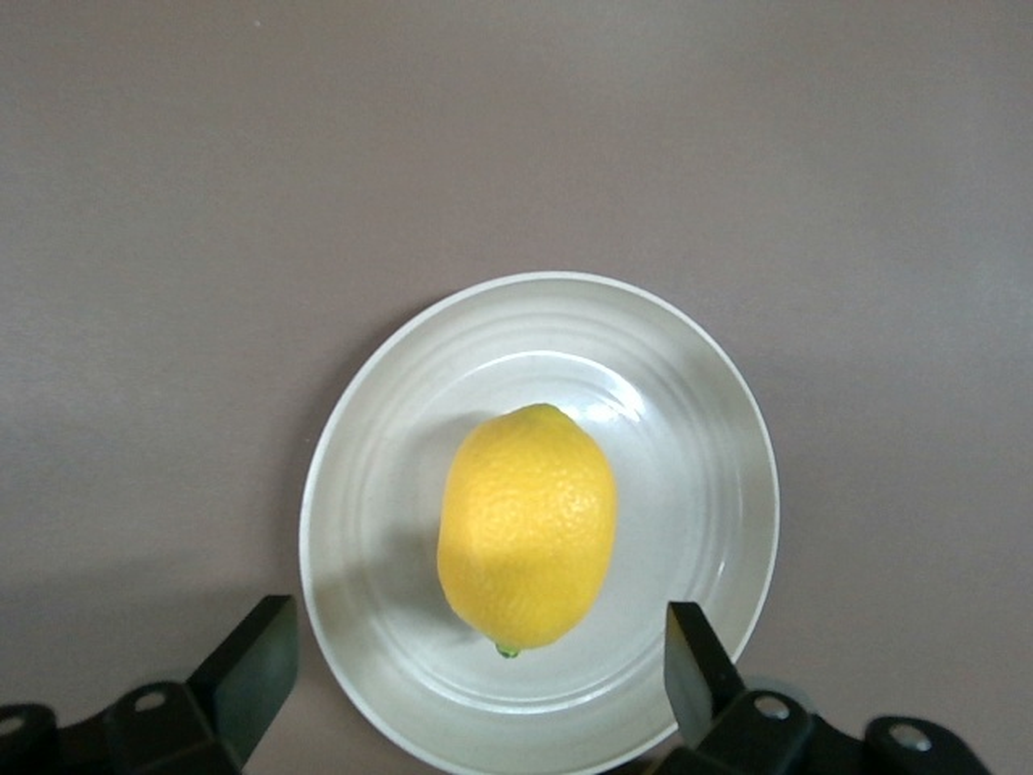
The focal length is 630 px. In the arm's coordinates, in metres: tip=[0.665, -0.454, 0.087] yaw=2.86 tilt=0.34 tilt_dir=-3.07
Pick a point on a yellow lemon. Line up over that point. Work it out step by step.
Yellow lemon: at (528, 523)
Spot straight below the gripper: (449, 588)
Gap right in the picture ≈ 0.021 m
Gap up in the picture ≈ 0.024 m
Picture right, in the arm's axes = (cos(yaw), sin(yaw)) = (cos(2.86), sin(2.86)) = (-0.961, 0.278)
Picture up, in the arm's axes = (-sin(yaw), cos(yaw)) = (-0.278, -0.961)
Move = gap right · picture right + gap up · picture up = 0.021 · (-0.961, 0.278) + 0.024 · (-0.278, -0.961) = (-0.027, -0.017) m
Goal = tip + move = (0.665, -0.454) + (-0.027, -0.017) = (0.638, -0.471) m
Distance to move = √((-0.027)² + (-0.017)²) = 0.032 m
Lined up before moving (within 0.02 m)? 0.032 ≥ 0.02, so no
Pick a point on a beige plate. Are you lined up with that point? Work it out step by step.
Beige plate: at (694, 469)
Spot straight below the gripper: (449, 588)
Gap right in the picture ≈ 0.115 m
Gap up in the picture ≈ 0.032 m
Picture right, in the arm's axes = (cos(yaw), sin(yaw)) = (cos(2.86), sin(2.86)) = (-0.961, 0.278)
Picture up, in the arm's axes = (-sin(yaw), cos(yaw)) = (-0.278, -0.961)
Move = gap right · picture right + gap up · picture up = 0.115 · (-0.961, 0.278) + 0.032 · (-0.278, -0.961) = (-0.119, 0.001) m
Goal = tip + move = (0.665, -0.454) + (-0.119, 0.001) = (0.546, -0.453) m
Distance to move = √((-0.119)² + 0.001²) = 0.119 m
Lined up (within 0.02 m)? 0.119 ≥ 0.02, so no
